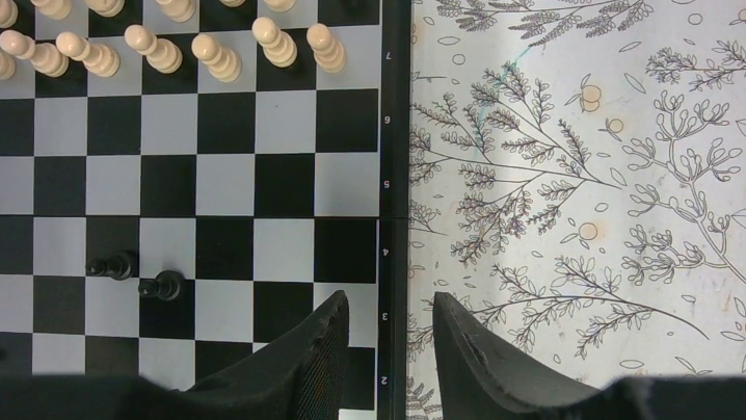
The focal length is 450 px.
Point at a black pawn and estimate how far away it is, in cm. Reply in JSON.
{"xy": [112, 267], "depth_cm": 22.9}
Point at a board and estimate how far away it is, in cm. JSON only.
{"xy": [235, 179], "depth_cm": 23.0}
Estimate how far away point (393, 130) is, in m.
0.222
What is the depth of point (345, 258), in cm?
22.4
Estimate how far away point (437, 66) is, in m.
0.235
